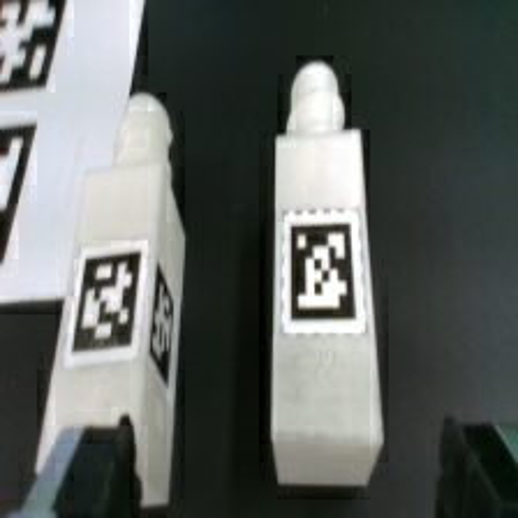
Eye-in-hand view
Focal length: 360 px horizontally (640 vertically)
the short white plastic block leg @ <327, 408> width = 0.029 m
